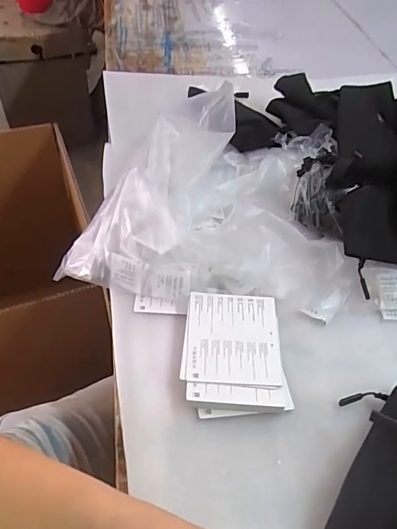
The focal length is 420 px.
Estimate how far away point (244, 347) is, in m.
0.412
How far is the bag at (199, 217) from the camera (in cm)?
52.6
